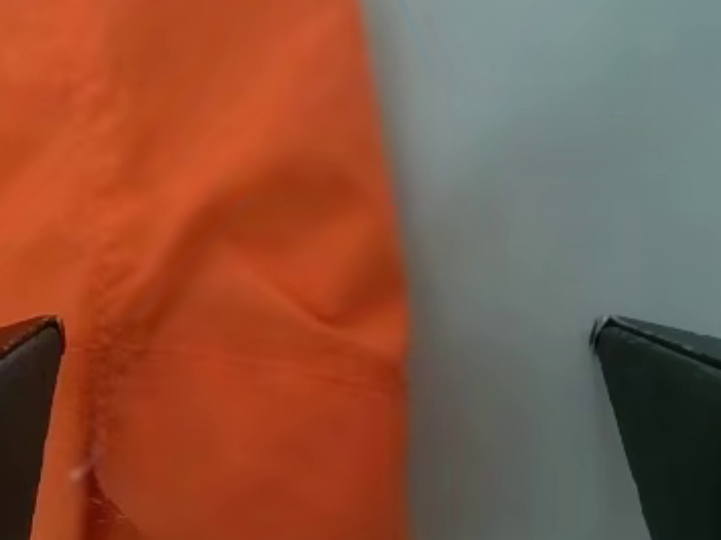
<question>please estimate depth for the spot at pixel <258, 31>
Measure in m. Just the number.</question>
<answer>0.101</answer>
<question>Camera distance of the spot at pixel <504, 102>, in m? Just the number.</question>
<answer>0.106</answer>
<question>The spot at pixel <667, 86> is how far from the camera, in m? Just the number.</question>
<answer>0.104</answer>
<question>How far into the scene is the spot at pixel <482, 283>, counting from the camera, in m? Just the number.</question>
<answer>0.109</answer>
